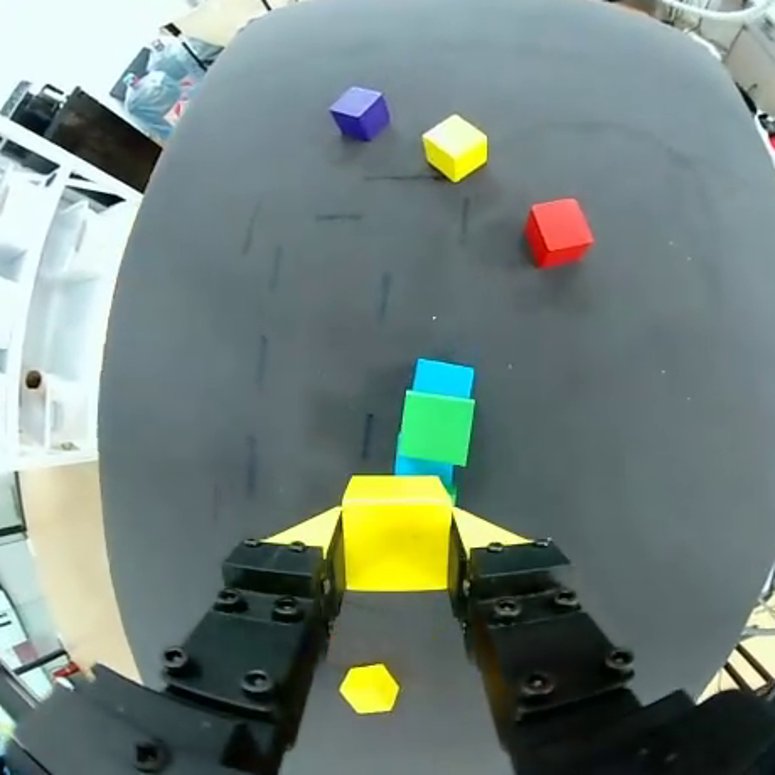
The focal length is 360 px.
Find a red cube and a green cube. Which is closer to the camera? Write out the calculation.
Red cube: pixel (556, 228), depth ≈ 17.1 cm
Green cube: pixel (437, 422), depth ≈ 15.1 cm
Depths: 15.1 < 17.1
Answer: green cube
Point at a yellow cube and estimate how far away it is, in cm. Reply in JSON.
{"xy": [455, 147], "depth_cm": 18.5}
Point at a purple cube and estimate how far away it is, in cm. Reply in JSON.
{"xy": [363, 117], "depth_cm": 20.4}
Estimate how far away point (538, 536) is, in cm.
19.3
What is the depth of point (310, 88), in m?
0.248
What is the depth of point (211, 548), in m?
0.241
